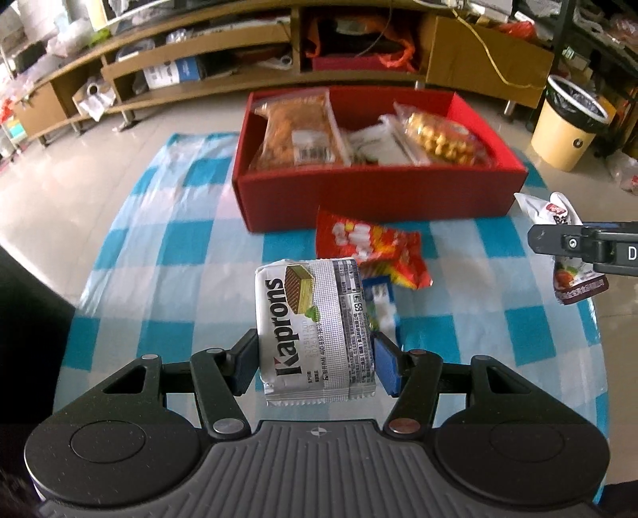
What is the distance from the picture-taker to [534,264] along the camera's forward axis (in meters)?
0.262

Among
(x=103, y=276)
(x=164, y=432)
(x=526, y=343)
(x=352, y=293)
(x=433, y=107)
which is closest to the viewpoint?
(x=164, y=432)

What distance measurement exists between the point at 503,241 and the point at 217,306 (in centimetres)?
29.3

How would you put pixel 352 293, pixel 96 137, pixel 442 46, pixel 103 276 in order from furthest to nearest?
pixel 96 137 > pixel 442 46 > pixel 103 276 > pixel 352 293

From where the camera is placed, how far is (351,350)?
13.9 cm

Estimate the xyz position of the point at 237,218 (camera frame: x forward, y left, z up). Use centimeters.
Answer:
(29.4, 8.2, 5.3)

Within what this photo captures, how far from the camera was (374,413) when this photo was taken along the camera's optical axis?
20.0 centimetres

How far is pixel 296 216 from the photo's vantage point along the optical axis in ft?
0.874

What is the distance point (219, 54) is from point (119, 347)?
1061mm

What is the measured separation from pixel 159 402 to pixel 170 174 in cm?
34.9

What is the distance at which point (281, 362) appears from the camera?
0.446ft

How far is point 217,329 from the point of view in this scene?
0.234 meters

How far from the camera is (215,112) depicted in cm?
90.9

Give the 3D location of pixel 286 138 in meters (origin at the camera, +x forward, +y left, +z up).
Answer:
(0.257, 0.029, 0.123)

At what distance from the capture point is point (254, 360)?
12.9 centimetres

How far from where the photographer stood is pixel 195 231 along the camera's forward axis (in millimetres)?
286

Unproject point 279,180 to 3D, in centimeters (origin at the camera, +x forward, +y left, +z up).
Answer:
(23.0, 3.1, 7.2)

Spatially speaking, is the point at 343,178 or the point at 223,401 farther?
the point at 343,178

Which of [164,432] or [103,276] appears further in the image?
[103,276]

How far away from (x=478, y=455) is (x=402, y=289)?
0.210m

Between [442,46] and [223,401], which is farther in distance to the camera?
[442,46]

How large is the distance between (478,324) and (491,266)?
67mm

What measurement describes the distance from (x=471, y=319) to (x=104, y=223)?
2.873 feet
